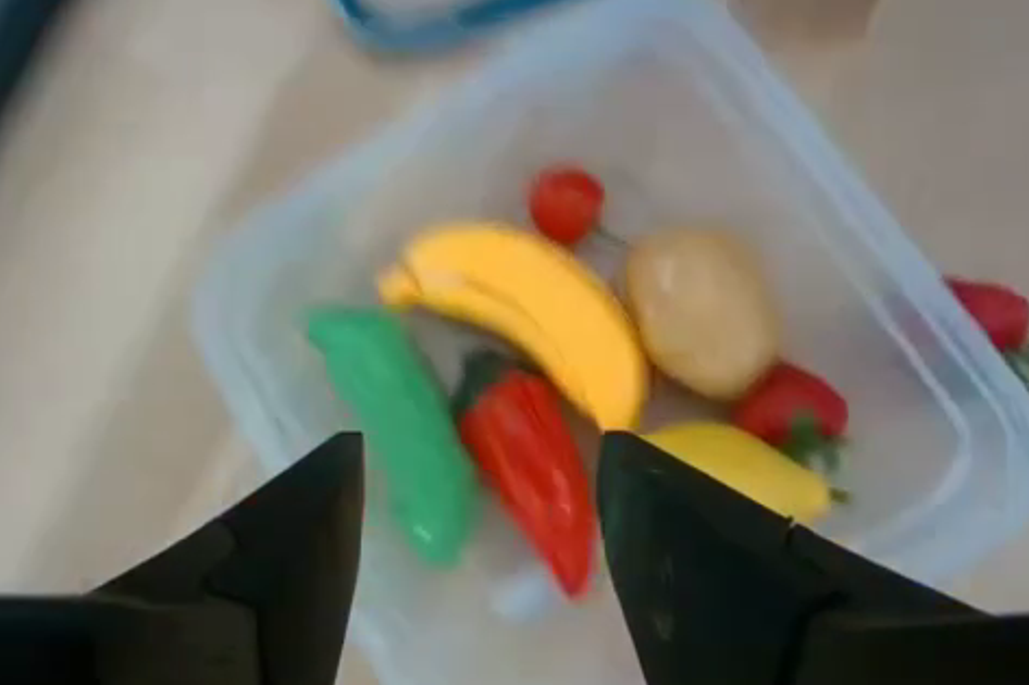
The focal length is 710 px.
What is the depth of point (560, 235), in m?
0.24
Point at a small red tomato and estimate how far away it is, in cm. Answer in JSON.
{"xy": [568, 201], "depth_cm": 23.2}
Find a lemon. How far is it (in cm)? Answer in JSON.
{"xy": [738, 466], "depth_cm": 19.6}
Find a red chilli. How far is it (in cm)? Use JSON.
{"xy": [531, 470], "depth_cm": 21.6}
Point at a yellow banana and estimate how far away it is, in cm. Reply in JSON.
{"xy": [531, 307], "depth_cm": 21.6}
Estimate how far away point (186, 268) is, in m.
0.26
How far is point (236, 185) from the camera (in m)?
0.27
